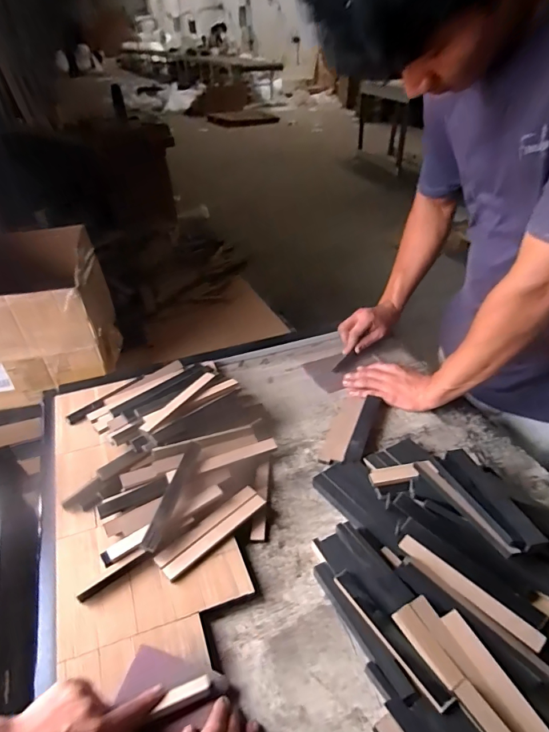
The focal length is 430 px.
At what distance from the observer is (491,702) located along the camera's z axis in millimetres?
407

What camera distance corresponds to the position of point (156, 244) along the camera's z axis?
199.1 cm

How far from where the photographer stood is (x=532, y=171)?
59.3 cm

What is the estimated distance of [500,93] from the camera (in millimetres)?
600

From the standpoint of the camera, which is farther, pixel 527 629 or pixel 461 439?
pixel 461 439

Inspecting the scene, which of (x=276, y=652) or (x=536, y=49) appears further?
(x=536, y=49)

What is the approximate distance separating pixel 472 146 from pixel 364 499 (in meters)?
0.550

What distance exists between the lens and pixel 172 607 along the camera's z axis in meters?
0.501

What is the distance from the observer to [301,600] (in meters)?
0.524

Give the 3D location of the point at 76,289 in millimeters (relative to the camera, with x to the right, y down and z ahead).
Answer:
(-499, -182, 1102)

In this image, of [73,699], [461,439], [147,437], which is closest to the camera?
[73,699]

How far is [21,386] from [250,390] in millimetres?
747

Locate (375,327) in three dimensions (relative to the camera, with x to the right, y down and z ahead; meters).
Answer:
(0.218, -0.075, 0.950)

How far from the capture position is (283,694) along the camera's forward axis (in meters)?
0.439

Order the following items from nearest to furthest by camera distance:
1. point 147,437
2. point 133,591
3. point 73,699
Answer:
point 73,699 < point 133,591 < point 147,437

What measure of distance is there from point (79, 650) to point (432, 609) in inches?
16.60

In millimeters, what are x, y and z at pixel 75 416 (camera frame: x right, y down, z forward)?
(-377, 101, 792)

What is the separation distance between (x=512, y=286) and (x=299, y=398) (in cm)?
41.5

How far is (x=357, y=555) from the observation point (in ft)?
1.778

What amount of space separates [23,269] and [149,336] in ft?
1.487

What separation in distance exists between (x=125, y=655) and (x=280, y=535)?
0.251 metres

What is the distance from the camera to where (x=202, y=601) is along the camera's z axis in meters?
0.505
